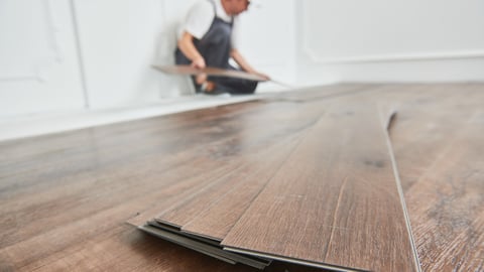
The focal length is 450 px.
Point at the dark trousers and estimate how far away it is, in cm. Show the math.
Pixel: (219, 59)
Edges: (203, 37), (243, 94)
Apparent size = sqrt((243 - 203)^2 + (94 - 37)^2) = 70 px
True size: about 62.0 cm
Depth = focal length * true size / apparent size = 450 * 62.0 / 70 = 398.6 cm
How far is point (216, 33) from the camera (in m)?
3.951
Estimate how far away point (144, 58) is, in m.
3.786
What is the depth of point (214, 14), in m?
3.922
